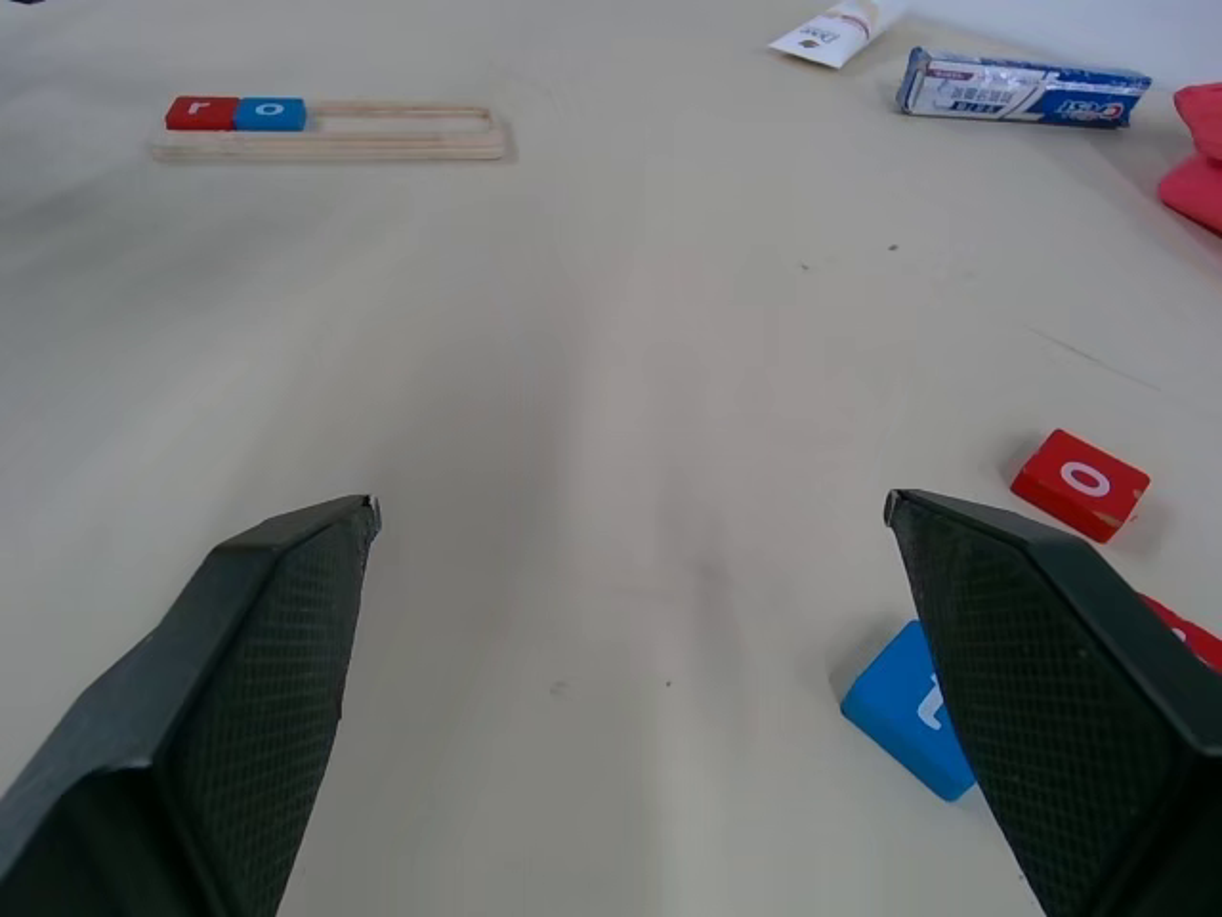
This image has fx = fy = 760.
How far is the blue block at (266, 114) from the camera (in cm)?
37.5
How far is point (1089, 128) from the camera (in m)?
0.47
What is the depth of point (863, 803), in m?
0.17
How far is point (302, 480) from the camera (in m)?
0.23
